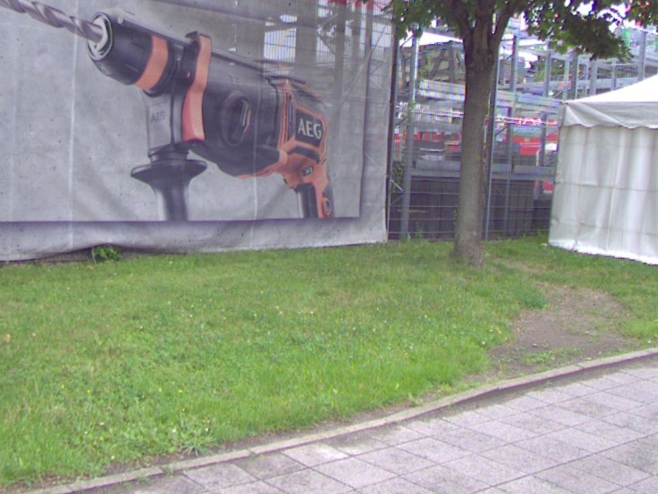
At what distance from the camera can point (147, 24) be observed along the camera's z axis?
9310 mm

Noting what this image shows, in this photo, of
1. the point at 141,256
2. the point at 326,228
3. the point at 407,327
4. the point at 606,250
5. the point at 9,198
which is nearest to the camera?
the point at 407,327

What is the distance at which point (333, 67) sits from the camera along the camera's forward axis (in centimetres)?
1148

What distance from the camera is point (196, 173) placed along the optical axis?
10032 millimetres

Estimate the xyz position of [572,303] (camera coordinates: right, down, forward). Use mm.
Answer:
(2401, 544, 8981)

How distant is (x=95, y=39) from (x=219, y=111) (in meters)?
1.96

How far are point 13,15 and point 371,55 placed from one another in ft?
18.2

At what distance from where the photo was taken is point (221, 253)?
990cm

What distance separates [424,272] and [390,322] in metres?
2.39

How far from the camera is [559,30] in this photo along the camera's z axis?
39.1ft

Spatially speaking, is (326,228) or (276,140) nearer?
(276,140)

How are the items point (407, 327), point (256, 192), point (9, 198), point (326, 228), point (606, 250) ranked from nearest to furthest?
point (407, 327)
point (9, 198)
point (256, 192)
point (326, 228)
point (606, 250)

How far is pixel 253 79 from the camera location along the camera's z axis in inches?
414

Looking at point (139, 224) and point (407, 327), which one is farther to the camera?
point (139, 224)

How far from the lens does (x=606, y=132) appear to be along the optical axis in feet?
44.1

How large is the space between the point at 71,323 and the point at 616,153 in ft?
32.4

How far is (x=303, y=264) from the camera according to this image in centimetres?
943

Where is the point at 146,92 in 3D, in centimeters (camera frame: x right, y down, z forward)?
(-214, -174, 940)

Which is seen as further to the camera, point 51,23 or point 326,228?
point 326,228

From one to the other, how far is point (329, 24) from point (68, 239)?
4788 mm

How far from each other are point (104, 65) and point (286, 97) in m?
2.78

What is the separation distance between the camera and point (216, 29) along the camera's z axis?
1006cm

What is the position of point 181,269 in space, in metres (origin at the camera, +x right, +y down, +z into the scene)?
(-1.58, 0.23, 8.67)
